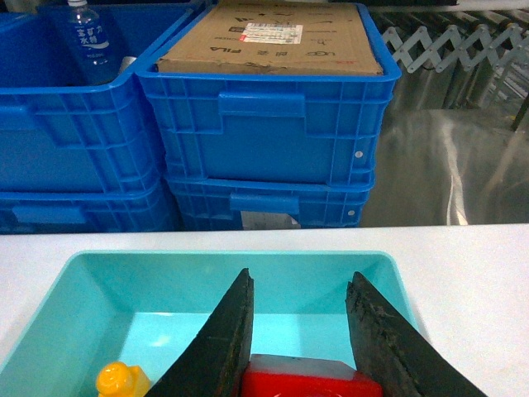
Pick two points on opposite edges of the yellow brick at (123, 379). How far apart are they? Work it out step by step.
True size: about 4.8 cm
Edge pixels: (97, 379), (149, 379)
Size in pixels = 149 - 97 = 52 px
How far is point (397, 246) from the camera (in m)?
0.45
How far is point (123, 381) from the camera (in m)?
0.27
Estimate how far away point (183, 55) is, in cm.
44.3
